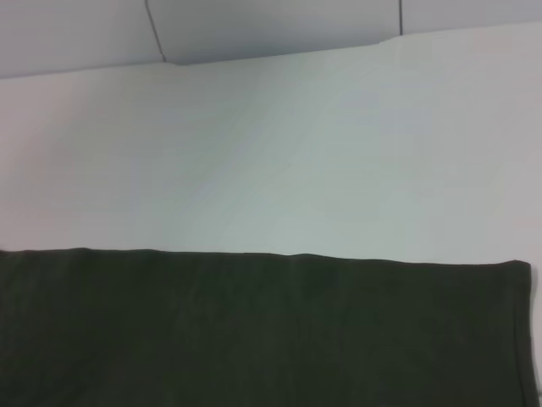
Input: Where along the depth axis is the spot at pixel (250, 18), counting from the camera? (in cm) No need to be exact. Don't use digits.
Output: Eighty-three centimetres
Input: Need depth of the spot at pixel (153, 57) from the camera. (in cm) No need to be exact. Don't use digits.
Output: Ninety-four centimetres
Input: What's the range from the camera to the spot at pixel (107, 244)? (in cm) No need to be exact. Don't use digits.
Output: Fifty-one centimetres
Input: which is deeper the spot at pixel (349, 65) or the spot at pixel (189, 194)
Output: The spot at pixel (349, 65)
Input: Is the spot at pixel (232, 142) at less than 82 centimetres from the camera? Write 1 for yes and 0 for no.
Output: 1
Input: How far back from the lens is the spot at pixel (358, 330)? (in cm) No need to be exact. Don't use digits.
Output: Thirty-seven centimetres
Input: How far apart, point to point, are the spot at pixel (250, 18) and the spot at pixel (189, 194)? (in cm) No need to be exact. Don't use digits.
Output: Thirty-nine centimetres
